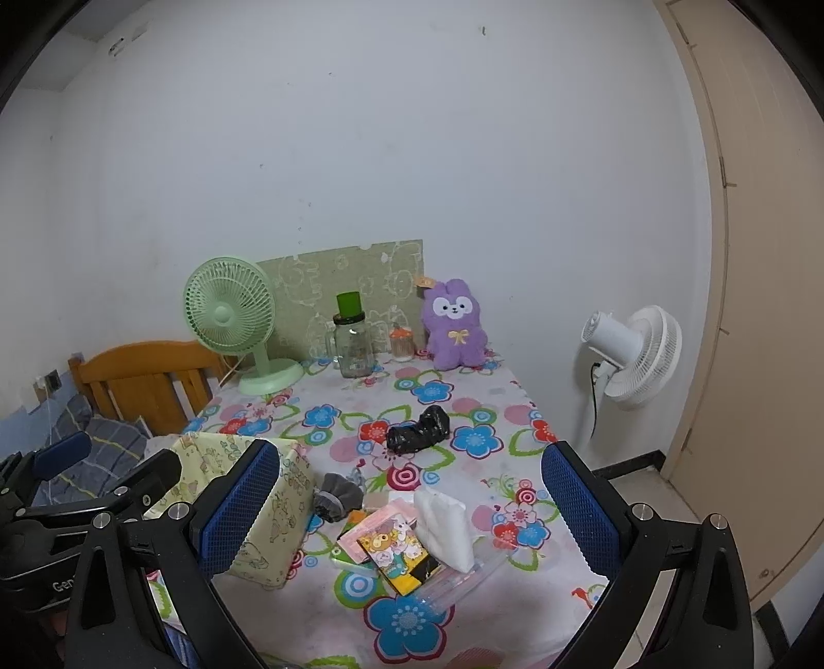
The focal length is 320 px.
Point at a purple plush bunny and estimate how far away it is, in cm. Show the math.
Pixel: (450, 314)
Endpoints: (428, 330), (479, 319)
Size in pixels = √((479 - 428)² + (330 - 319)²) = 52 px
True size ≈ 11.9 cm
Depth = focal length · true size / size in pixels = 320 · 11.9 / 52 = 73.2 cm
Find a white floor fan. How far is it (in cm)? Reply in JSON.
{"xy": [639, 351], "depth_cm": 62.9}
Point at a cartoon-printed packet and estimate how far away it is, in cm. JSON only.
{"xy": [393, 547], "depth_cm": 25.4}
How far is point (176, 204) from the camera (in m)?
0.637
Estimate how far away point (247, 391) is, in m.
0.669
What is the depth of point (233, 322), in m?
0.552
